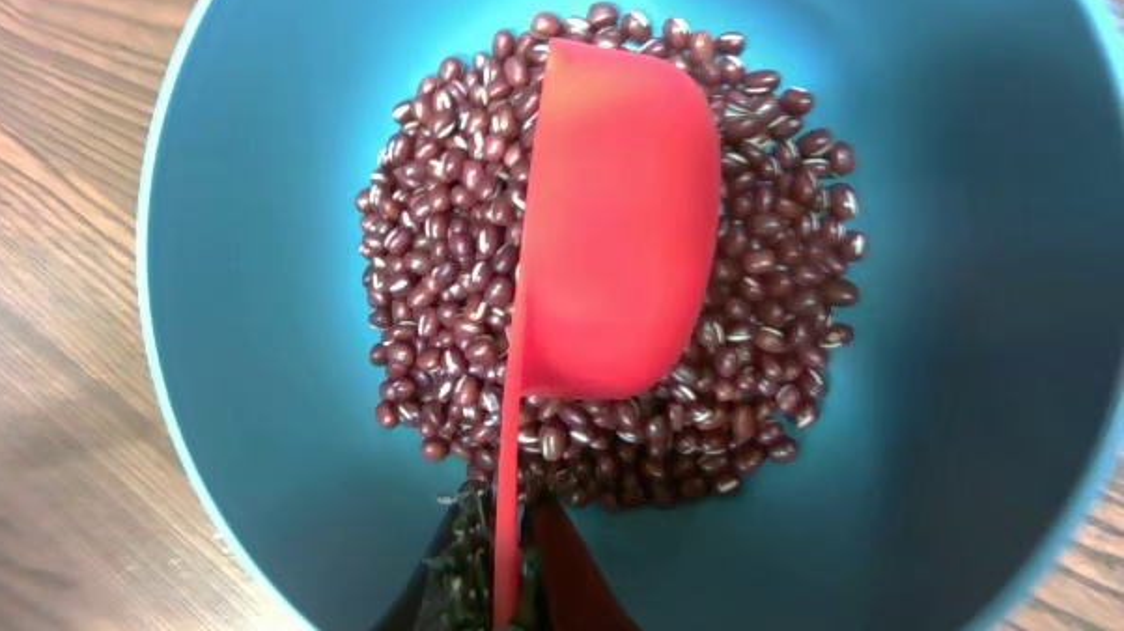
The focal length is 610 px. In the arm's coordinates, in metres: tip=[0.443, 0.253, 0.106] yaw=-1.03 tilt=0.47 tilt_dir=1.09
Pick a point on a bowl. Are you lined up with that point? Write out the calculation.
Bowl: pixel (897, 534)
Going straight down, the gripper lands at: (575, 433)
Offset right in the image ≈ 0.061 m
Offset up in the image ≈ -0.007 m
Image right, in the arm's axes = (cos(yaw), sin(yaw)) = (cos(-1.03), sin(-1.03)) = (0.515, -0.857)
Image up, in the arm's axes = (-sin(yaw), cos(yaw)) = (0.857, 0.515)
Move = offset right × image right + offset up × image up = 0.061 × (0.515, -0.857) + (-0.007) × (0.857, 0.515) = (0.025, -0.056) m
Goal = tip + move = (0.443, 0.253) + (0.025, -0.056) = (0.468, 0.197) m
Length of the move = √(0.025² + (-0.056)²) = 0.061 m
Lined up (within 0.02 m)? 0.061 ≥ 0.02, so no
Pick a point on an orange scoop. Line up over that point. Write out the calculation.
Orange scoop: pixel (624, 189)
Going straight down, the gripper lands at: (575, 433)
Offset right in the image ≈ 0.015 m
Offset up in the image ≈ 0.052 m
Image right, in the arm's axes = (cos(yaw), sin(yaw)) = (cos(-1.03), sin(-1.03)) = (0.515, -0.857)
Image up, in the arm's axes = (-sin(yaw), cos(yaw)) = (0.857, 0.515)
Move = offset right × image right + offset up × image up = 0.015 × (0.515, -0.857) + 0.052 × (0.857, 0.515) = (0.052, 0.014) m
Goal = tip + move = (0.443, 0.253) + (0.052, 0.014) = (0.495, 0.267) m
Length of the move = √(0.052² + 0.014²) = 0.054 m
Lined up before the move (within 0.02 m)? 0.054 ≥ 0.02, so no
